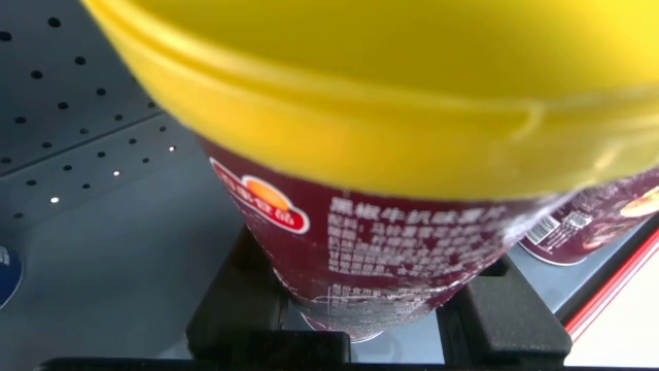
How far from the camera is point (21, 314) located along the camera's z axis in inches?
9.23

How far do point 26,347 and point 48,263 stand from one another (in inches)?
2.34

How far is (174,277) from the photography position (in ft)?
0.848

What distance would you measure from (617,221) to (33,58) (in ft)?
1.234

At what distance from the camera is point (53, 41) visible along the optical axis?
19.8 cm

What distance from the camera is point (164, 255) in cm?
26.7

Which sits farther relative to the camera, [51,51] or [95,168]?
[95,168]

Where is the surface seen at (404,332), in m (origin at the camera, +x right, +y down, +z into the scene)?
(0.051, 0.098, 0.230)

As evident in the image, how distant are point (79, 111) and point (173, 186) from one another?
91mm

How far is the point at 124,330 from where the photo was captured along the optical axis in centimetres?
23.6

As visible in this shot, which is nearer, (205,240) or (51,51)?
(51,51)

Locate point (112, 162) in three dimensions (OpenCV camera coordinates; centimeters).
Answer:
(-17.8, -2.3, 27.4)

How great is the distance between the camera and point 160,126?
27.9 cm

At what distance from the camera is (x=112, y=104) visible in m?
0.244

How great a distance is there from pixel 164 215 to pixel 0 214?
0.368ft

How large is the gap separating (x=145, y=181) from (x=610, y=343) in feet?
1.273

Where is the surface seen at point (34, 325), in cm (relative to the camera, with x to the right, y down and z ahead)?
(-20.6, 9.5, 23.2)

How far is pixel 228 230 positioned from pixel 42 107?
150mm

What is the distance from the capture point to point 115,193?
0.289m

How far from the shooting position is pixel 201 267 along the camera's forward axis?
0.870 ft
